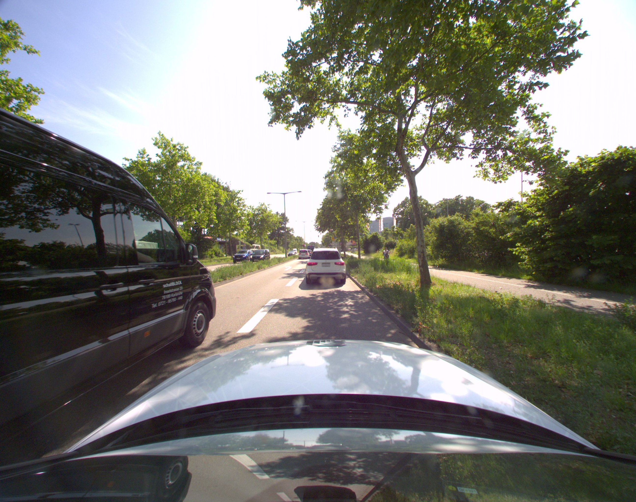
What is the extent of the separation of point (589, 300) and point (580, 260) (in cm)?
414

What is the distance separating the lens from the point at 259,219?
52183 millimetres

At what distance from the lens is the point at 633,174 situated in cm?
740

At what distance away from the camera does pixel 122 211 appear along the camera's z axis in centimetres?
266

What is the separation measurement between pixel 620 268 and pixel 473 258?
8225 millimetres

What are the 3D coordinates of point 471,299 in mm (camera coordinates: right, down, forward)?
(4119, 1355, 6586)

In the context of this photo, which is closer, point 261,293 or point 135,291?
point 135,291

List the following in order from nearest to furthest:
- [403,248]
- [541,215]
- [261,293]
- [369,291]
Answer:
[369,291]
[261,293]
[541,215]
[403,248]

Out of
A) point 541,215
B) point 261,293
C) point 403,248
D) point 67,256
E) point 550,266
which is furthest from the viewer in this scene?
point 403,248

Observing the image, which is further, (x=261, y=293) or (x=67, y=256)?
(x=261, y=293)

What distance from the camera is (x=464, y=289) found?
7.67 m

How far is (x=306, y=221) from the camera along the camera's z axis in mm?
73158

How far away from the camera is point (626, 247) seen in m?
8.47

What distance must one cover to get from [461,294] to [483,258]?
41.1 feet

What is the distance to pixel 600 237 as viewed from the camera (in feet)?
26.5

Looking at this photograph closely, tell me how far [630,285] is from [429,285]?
254 inches

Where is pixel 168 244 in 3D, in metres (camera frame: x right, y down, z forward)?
(-1.92, -0.07, 2.97)

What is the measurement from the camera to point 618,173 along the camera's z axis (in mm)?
7502

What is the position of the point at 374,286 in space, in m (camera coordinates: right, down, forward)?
(1.74, 1.23, 7.94)

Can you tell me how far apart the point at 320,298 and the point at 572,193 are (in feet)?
35.1

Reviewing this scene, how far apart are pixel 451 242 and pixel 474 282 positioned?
9573mm

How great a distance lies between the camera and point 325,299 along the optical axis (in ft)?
24.5

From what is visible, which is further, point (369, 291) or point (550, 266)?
point (550, 266)
